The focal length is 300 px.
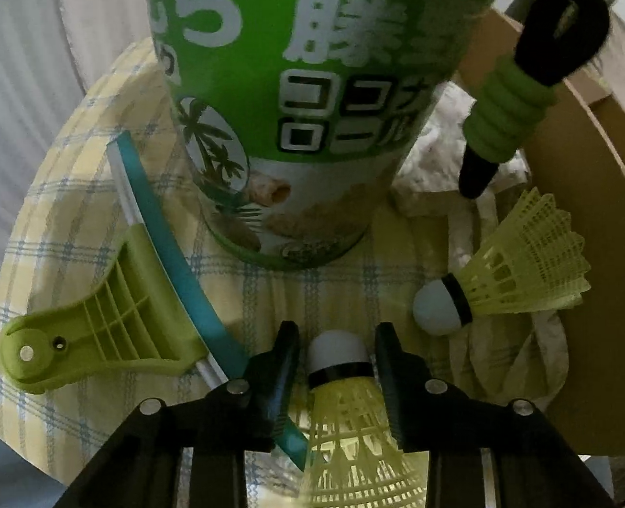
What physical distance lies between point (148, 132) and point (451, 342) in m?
0.23

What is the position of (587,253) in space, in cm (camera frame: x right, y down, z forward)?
(14.8, -0.1, 10.8)

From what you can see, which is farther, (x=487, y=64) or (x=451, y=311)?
(x=487, y=64)

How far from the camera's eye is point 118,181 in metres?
0.15

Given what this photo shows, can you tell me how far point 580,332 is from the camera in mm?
108

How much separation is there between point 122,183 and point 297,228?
12.5 cm

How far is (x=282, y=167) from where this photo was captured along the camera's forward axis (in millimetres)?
76

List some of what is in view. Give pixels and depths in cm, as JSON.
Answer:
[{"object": "lime-green plastic clip", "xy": [103, 335], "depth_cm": 11.0}, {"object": "tall green canister", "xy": [309, 105], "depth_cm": 5.7}, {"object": "yellow shuttlecock", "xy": [343, 378], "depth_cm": 10.0}, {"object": "green-and-black handle", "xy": [524, 95], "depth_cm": 3.8}, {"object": "teal curved strip", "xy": [170, 244], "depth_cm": 13.3}, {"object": "white crumpled cloth", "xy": [439, 168], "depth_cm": 15.0}]

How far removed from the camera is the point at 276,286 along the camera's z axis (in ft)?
0.45

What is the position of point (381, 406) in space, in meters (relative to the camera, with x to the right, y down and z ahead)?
(0.023, 0.052, 0.090)

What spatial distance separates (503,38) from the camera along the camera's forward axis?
162 mm

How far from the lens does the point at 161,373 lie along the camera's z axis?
11.3cm

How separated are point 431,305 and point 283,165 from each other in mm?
89

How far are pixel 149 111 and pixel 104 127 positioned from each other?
41 mm

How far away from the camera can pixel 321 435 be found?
8.8 centimetres

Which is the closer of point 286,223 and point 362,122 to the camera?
point 362,122

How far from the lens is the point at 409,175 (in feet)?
0.51

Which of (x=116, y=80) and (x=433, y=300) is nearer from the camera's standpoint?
(x=433, y=300)
